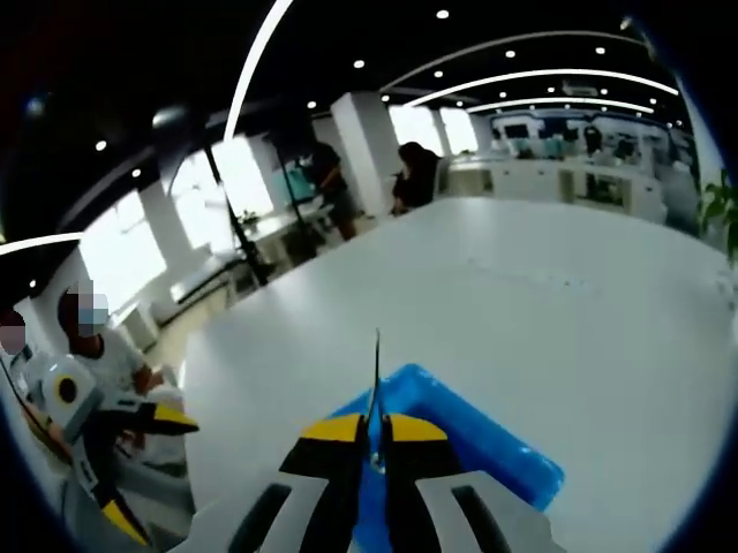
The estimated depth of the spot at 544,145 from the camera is 311.8 centimeters.
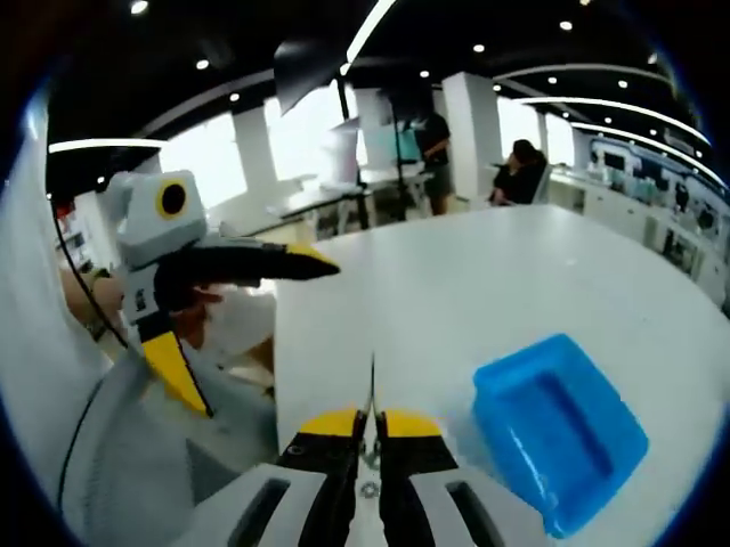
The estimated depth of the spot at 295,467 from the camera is 5.4 centimeters.
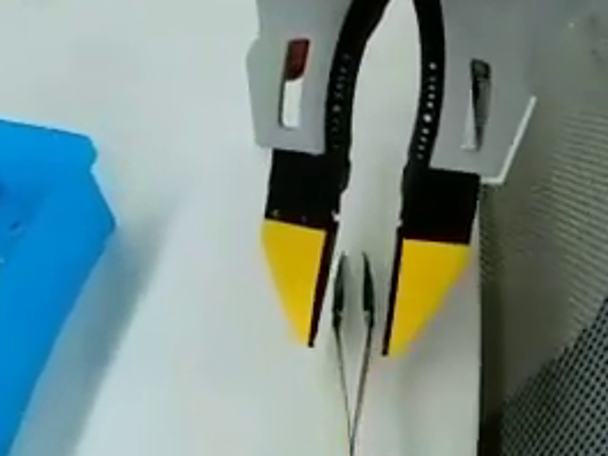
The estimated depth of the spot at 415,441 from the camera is 16.8 centimeters.
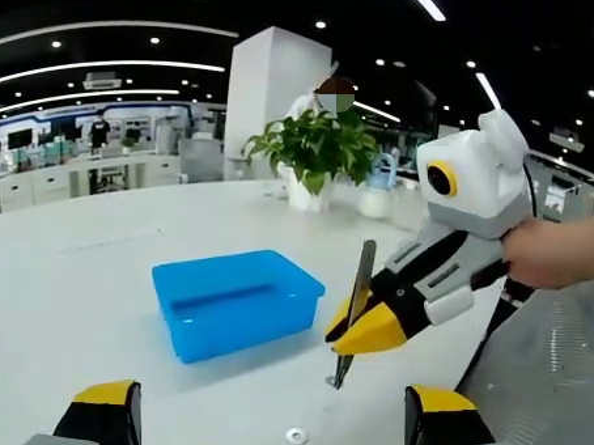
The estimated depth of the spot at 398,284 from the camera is 18.7 centimeters.
